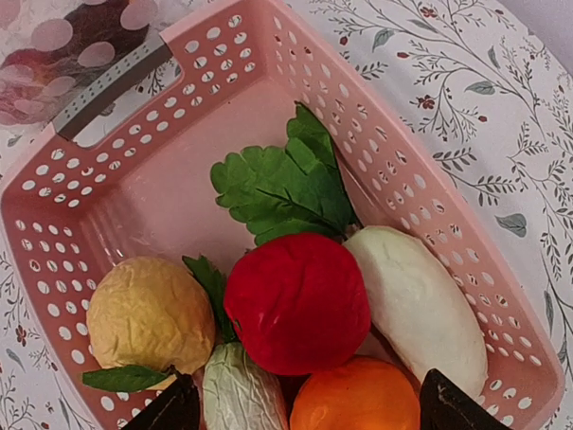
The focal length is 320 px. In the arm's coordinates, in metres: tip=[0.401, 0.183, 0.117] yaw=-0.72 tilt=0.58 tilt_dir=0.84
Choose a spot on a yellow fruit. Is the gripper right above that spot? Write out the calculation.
Yellow fruit: pixel (150, 319)
Going straight down, the gripper lands at: (307, 355)
Error right in the image ≈ -0.073 m
Error up in the image ≈ 0.016 m
Image right, in the arm's axes = (cos(yaw), sin(yaw)) = (cos(-0.72), sin(-0.72)) = (0.752, -0.659)
Image up, in the arm's axes = (-sin(yaw), cos(yaw)) = (0.659, 0.752)
Move = error right * image right + error up * image up = -0.073 * (0.752, -0.659) + 0.016 * (0.659, 0.752) = (-0.044, 0.060) m
Target = tip + move = (0.401, 0.183) + (-0.044, 0.060) = (0.357, 0.243) m
Length of the move = sqrt((-0.044)^2 + 0.060^2) = 0.074 m
Lined up (within 0.02 m)? 0.074 >= 0.02, so no
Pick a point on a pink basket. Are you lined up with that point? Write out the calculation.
Pink basket: pixel (85, 208)
Going straight down, the gripper lands at: (307, 355)
Error right in the image ≈ -0.167 m
Error up in the image ≈ 0.084 m
Image right, in the arm's axes = (cos(yaw), sin(yaw)) = (cos(-0.72), sin(-0.72)) = (0.752, -0.659)
Image up, in the arm's axes = (-sin(yaw), cos(yaw)) = (0.659, 0.752)
Move = error right * image right + error up * image up = -0.167 * (0.752, -0.659) + 0.084 * (0.659, 0.752) = (-0.070, 0.173) m
Target = tip + move = (0.401, 0.183) + (-0.070, 0.173) = (0.331, 0.356) m
Length of the move = sqrt((-0.070)^2 + 0.173^2) = 0.187 m
Lined up (within 0.02 m)? 0.187 >= 0.02, so no
